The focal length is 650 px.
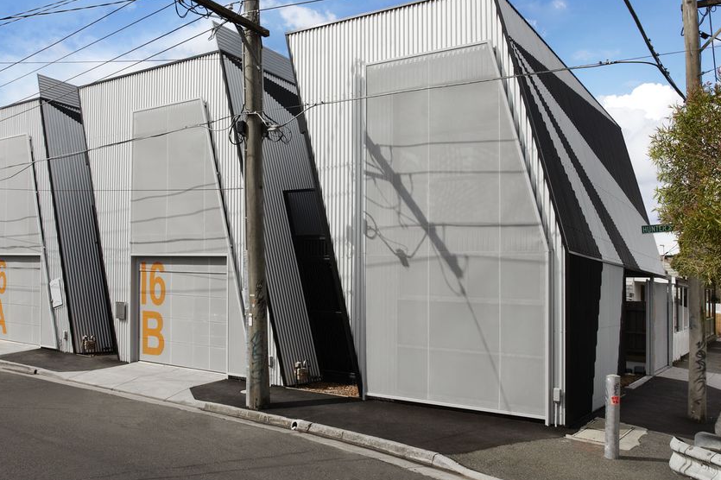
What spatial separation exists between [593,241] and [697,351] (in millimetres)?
2723

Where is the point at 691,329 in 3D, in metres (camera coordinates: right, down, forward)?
(6.16, 1.65, 12.31)

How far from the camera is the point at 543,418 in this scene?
1114 cm

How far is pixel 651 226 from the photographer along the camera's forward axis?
12.1 meters

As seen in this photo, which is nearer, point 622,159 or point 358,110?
point 358,110

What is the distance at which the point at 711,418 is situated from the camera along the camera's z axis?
13.1 m

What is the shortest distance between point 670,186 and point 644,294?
1252 cm

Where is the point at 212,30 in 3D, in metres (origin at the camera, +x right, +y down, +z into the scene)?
(-2.72, -3.86, 11.61)

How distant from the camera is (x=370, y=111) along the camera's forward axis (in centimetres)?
1278

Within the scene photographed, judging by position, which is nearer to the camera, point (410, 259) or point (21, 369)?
point (410, 259)

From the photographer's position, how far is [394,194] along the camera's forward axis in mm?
12535

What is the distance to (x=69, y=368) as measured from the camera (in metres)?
16.1

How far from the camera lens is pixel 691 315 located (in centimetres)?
1236

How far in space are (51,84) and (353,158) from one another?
11.0 m

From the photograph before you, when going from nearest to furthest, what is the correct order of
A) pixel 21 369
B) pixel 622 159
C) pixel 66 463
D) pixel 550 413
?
pixel 66 463 < pixel 550 413 < pixel 21 369 < pixel 622 159

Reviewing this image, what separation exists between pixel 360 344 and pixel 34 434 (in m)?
5.90

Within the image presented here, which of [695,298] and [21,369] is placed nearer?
[695,298]

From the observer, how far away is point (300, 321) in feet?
48.7

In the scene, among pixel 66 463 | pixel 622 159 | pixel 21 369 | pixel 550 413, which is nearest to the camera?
pixel 66 463

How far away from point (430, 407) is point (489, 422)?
4.37ft

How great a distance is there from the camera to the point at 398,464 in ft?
29.6

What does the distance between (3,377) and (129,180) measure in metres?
5.58

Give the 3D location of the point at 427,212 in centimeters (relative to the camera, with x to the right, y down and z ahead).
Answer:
(127, -52, 1220)
